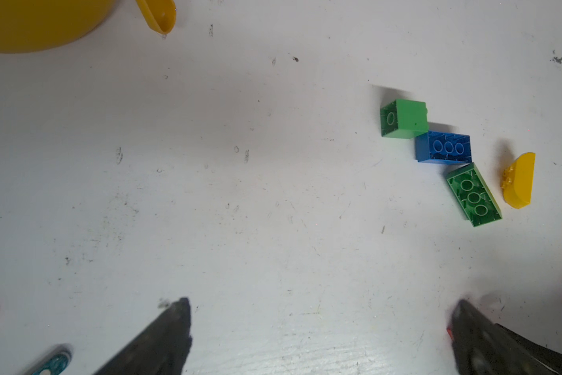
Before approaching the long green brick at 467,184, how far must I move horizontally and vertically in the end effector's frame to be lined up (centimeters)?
right: 17.4 cm, then down: 7.5 cm
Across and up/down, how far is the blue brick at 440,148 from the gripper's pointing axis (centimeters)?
right: 13.8 cm, then down: 3.5 cm
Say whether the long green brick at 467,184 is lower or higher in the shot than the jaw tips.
higher
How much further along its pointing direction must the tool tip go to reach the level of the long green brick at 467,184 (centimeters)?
20.6 cm
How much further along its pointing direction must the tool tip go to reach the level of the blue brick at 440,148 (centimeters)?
21.3 cm
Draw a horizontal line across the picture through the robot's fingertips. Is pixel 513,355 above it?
no
